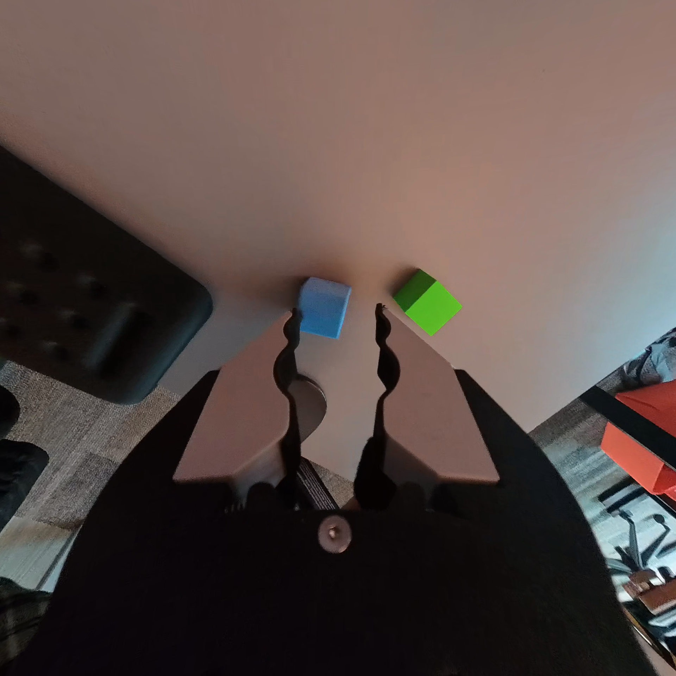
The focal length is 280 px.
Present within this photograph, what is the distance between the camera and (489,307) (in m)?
0.195

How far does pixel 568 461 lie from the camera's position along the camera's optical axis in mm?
1511

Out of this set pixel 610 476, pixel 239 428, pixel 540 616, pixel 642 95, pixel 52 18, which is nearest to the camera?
pixel 540 616

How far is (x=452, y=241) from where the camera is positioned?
171 mm

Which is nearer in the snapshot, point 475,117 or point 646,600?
point 475,117

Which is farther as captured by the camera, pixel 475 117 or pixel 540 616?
pixel 475 117

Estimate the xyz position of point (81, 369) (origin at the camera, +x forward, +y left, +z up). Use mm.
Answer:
(157, 142, -17)

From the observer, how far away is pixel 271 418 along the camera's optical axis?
0.076 m

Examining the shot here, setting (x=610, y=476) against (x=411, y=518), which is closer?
(x=411, y=518)

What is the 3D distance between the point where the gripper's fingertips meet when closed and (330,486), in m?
1.350

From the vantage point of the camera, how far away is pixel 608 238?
7.22 inches

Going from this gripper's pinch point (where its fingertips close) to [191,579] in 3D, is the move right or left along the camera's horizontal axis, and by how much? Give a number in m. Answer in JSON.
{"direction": "left", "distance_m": 0.023}

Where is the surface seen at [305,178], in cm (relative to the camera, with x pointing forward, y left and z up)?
(14.6, 1.7, 8.2)

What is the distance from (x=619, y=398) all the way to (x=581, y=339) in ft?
5.087

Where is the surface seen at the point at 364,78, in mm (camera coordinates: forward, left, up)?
(131, -12, 119)

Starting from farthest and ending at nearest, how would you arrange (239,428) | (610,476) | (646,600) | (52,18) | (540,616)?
1. (610,476)
2. (646,600)
3. (52,18)
4. (239,428)
5. (540,616)

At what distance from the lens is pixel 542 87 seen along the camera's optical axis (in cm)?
14.1

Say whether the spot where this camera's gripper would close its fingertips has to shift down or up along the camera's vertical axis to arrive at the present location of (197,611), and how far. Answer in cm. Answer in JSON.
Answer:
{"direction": "down", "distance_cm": 5.4}

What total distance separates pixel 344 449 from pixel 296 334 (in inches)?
6.05

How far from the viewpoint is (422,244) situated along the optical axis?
0.170 meters

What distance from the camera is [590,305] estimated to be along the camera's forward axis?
20.6 cm

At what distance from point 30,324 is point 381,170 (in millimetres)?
194

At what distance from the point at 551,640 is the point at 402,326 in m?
0.090

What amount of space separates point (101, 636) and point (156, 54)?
18.2 centimetres

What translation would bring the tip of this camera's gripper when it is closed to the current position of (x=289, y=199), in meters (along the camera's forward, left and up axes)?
(-0.003, 0.026, 0.058)

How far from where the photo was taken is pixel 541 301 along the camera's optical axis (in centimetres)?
19.9

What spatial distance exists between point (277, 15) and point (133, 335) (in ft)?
0.527
